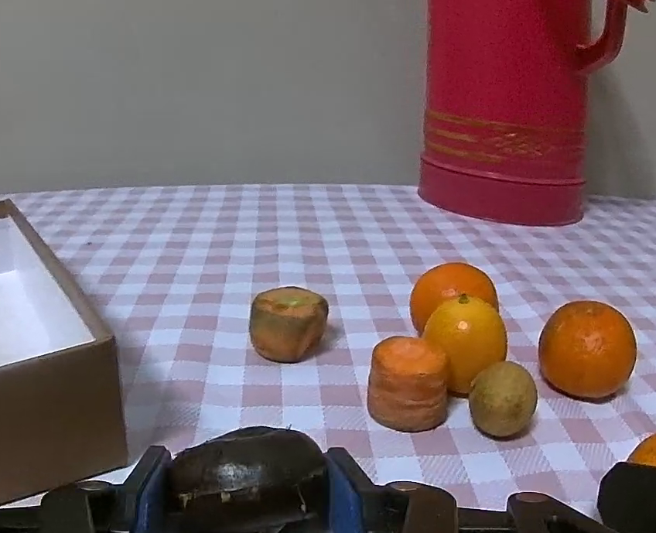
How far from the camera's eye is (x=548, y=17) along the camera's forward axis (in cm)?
39.0

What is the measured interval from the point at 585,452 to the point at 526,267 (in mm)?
187

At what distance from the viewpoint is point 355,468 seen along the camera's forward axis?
0.124 meters

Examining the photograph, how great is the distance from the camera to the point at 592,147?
22.59 inches

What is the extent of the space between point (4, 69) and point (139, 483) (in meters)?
0.551

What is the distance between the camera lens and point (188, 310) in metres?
0.279

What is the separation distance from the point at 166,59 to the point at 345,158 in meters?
0.201

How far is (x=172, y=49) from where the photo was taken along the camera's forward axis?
0.519 m

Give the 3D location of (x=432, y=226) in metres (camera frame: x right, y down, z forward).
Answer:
(0.078, -0.030, 0.425)

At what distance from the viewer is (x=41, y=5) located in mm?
488

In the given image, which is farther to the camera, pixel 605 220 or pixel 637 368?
pixel 605 220

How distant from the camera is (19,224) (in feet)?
0.899

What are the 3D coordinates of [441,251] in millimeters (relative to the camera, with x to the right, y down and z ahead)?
(75, -11, 377)

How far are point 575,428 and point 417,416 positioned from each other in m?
0.064

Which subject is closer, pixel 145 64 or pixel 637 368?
pixel 637 368

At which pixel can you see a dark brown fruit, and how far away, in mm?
[245, 476], 126 mm

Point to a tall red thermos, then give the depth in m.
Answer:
[512, 20], 0.396 m

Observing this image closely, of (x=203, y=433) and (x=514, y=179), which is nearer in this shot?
(x=203, y=433)

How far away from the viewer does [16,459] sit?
14.2 cm
